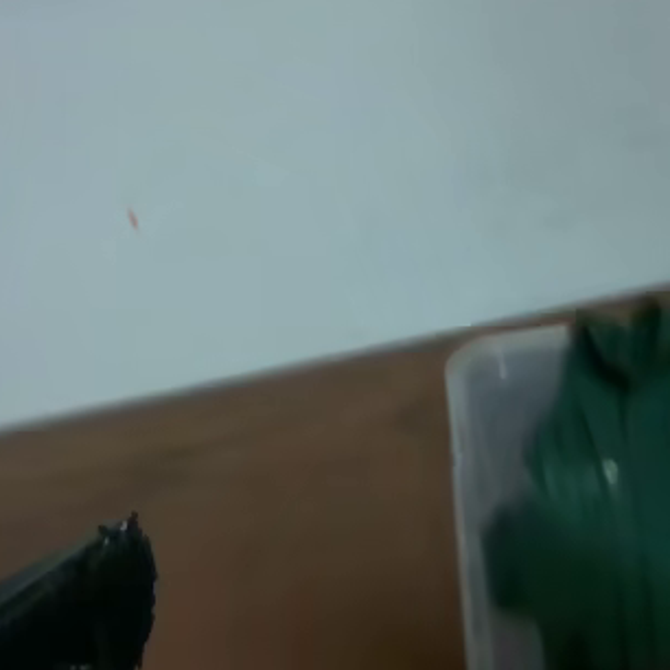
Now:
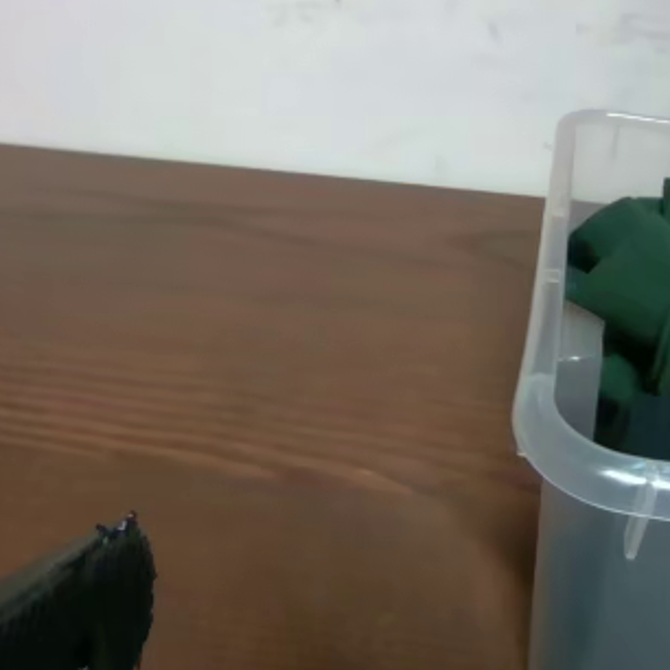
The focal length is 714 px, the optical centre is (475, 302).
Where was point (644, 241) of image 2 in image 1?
[552, 543]
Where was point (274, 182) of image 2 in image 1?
[209, 401]
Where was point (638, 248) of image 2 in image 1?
[544, 550]
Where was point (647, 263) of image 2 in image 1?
[554, 563]
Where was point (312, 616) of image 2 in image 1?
out of view
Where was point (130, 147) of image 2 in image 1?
[62, 407]
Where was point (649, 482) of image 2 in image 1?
out of view
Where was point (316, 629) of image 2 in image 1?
out of view
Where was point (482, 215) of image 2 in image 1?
[408, 376]
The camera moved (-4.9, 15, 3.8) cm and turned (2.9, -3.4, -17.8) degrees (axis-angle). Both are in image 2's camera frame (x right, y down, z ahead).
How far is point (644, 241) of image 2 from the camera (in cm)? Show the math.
In image 1: (552, 543)
Lens distortion: small
Corrected for the turn = (552, 543) rotated by (-2.9, 3.4, 17.8) degrees = (511, 604)
Parallax in y = 604 - 241 = 363 px
Pixels from centre = 604 - 302 = 302 px
Depth = (focal length * move down - pixels from centre * move ahead) / parallax = (714 * 15 - 302 * 3.8) / 363 = (10710 - 1147.6) / 363 = 9562.4 / 363 = 26.3 cm
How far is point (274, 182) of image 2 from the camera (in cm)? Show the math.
In image 1: (209, 401)
Lens distortion: small
Corrected for the turn = (209, 401) rotated by (-2.9, 3.4, 17.8) degrees = (232, 356)
Parallax in y = 356 - 182 = 174 px
Pixels from centre = 356 - 302 = 54 px
Depth = (focal length * move down - pixels from centre * move ahead) / parallax = (714 * 15 - 54 * 3.8) / 174 = (10710 - 205.2) / 174 = 10504.8 / 174 = 60.4 cm
